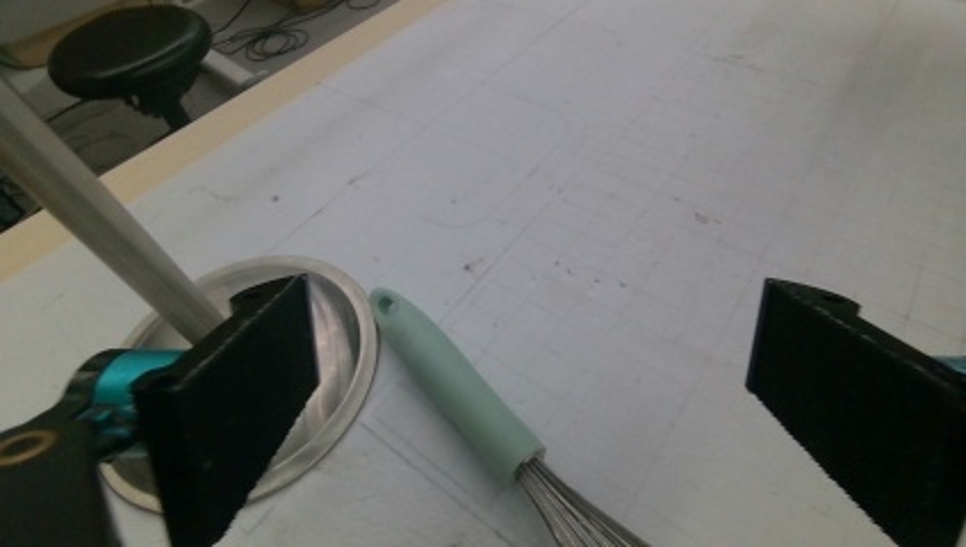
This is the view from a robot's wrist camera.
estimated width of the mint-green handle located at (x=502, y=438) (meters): 0.02
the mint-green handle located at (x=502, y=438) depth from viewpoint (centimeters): 21
